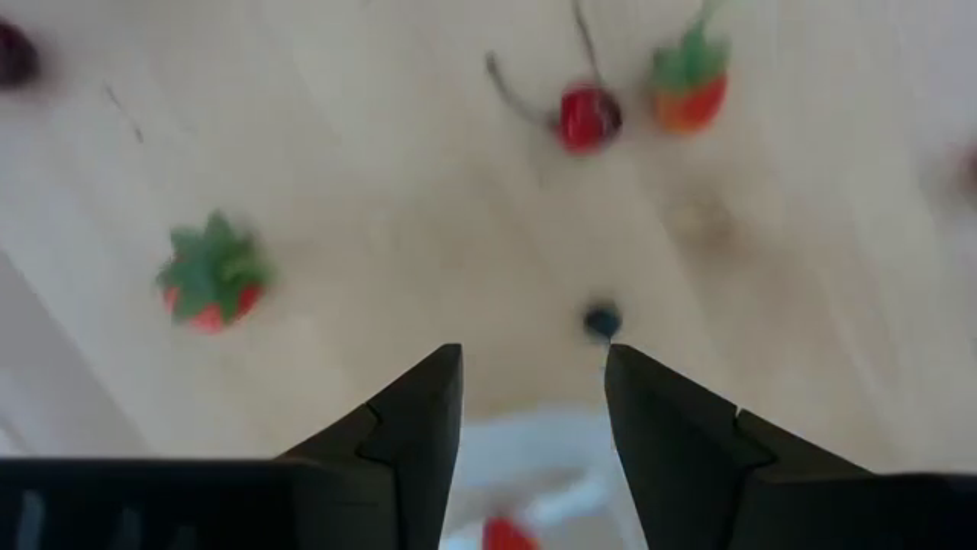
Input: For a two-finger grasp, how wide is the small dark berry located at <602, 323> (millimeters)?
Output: 15
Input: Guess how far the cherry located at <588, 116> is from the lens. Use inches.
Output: 6.7
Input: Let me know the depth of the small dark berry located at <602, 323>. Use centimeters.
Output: 20.2
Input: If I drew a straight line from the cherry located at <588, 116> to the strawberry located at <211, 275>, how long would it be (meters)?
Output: 0.143
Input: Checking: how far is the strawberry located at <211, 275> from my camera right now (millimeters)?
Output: 173
